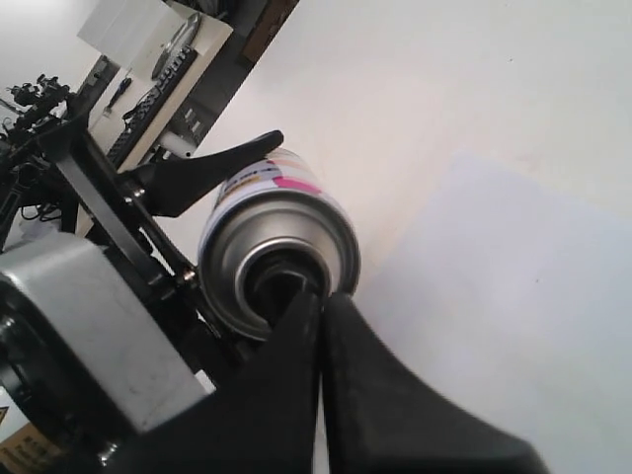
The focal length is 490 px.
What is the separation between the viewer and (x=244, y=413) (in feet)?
0.212

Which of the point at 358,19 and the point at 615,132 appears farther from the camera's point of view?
the point at 358,19

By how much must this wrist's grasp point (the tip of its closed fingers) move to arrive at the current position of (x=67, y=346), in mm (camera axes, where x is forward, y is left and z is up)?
(47, 86, -10)

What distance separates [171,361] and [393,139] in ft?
1.115

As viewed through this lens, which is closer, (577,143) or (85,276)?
(85,276)

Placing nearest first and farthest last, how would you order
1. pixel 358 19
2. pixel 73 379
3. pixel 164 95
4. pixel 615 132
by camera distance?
pixel 73 379 → pixel 615 132 → pixel 358 19 → pixel 164 95

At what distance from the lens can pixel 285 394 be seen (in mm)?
71

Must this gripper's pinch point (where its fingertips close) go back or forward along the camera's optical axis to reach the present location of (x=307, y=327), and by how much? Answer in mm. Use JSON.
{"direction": "back", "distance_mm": 24}

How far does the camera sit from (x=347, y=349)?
8.7cm

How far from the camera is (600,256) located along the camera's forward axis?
0.902 ft

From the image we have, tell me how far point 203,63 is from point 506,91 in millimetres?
1198

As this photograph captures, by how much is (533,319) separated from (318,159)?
33.0 centimetres

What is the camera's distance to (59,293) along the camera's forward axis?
16.9 centimetres

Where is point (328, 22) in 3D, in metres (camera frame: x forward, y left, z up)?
(0.741, -0.020, 0.296)

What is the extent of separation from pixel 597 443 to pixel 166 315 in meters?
0.215

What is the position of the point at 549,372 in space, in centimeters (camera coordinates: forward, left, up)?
(26.6, -12.7, -8.4)

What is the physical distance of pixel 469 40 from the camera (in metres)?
0.460

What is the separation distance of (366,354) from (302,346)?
1.2 cm

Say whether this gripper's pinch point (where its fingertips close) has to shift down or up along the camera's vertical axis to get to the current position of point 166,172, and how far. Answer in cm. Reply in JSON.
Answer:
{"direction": "up", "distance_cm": 5.7}

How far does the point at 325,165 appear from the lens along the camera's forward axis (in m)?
0.544

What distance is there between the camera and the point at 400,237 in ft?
1.315

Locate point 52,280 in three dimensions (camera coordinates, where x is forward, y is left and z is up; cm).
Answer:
(16.8, 9.0, -2.2)

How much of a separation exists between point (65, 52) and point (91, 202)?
335.1cm

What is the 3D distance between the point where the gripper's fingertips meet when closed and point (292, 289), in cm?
4.2

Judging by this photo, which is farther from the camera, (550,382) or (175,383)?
(550,382)

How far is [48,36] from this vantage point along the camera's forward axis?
3006mm

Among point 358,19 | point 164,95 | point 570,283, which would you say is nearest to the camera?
point 570,283
